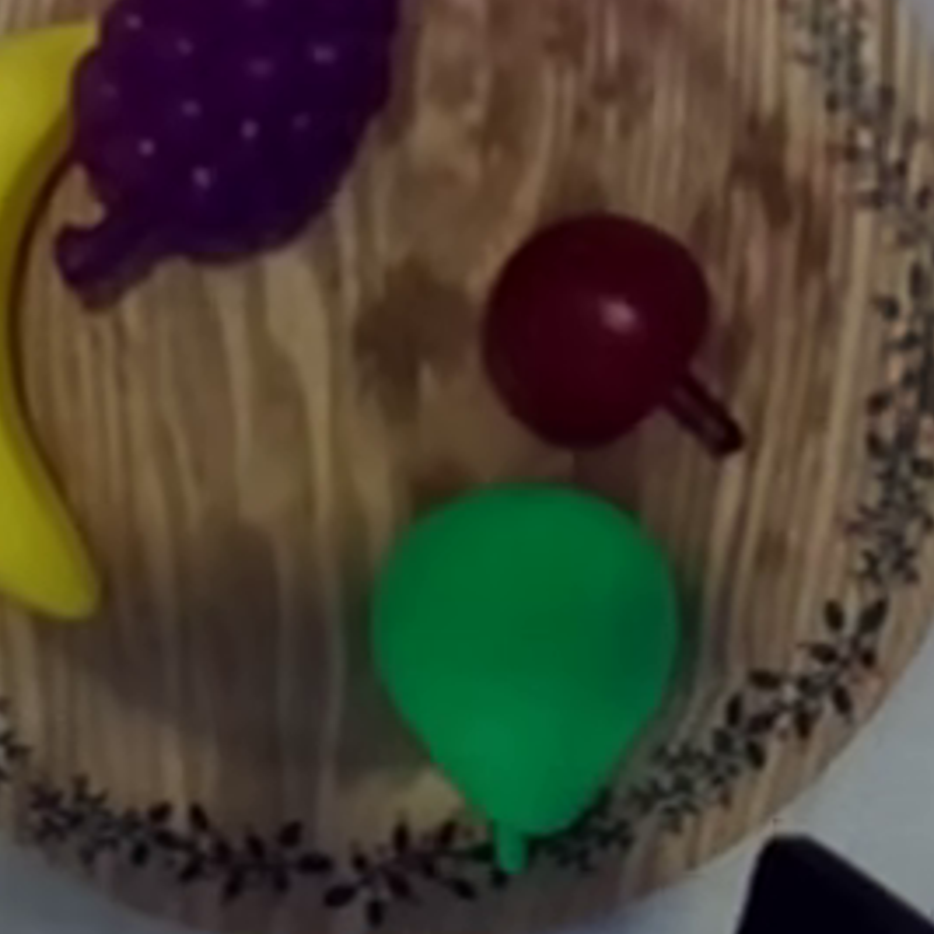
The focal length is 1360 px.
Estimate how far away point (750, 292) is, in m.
0.32
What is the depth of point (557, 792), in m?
0.32
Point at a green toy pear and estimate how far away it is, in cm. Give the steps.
Location: (526, 638)
Edge pixels: (448, 506), (618, 767)
Size in the image = sqrt((618 - 448)**2 + (767 - 506)**2) = 311 px
True size ~ 7.4 cm
Depth = focal length * true size / size in the image = 1360 * 7.4 / 311 = 32.4 cm
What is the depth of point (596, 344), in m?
0.29
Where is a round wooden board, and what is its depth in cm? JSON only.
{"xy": [264, 411], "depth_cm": 34.7}
